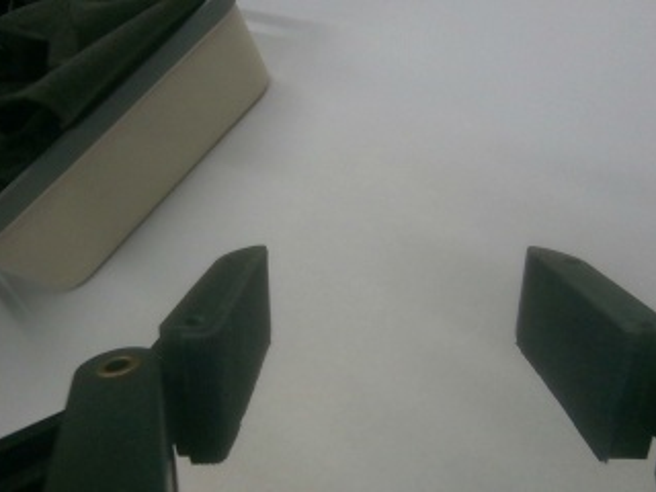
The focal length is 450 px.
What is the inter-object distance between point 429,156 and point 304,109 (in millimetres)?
120

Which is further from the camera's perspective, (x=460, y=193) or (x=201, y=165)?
(x=201, y=165)

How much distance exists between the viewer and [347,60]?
37.3 cm

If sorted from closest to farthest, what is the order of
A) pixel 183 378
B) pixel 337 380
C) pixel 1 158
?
pixel 183 378 < pixel 337 380 < pixel 1 158

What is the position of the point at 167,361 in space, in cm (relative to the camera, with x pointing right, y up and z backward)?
(-2.5, -1.8, -7.0)

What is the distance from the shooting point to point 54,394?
0.297m

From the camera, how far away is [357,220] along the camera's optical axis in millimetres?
284

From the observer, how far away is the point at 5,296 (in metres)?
0.365

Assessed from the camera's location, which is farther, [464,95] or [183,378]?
[464,95]

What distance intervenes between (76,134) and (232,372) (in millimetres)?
268

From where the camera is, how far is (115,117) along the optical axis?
298mm

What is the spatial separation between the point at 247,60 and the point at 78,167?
14.9 cm

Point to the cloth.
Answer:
(52, 62)

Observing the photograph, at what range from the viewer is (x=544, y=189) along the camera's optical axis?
249 mm

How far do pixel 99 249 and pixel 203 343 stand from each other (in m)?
0.305

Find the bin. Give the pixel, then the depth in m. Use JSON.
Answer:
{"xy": [126, 175], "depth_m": 0.324}

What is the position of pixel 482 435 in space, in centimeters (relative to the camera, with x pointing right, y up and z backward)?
(7.0, -8.6, -19.7)

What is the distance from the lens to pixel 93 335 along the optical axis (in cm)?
31.2

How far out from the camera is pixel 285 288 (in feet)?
0.905
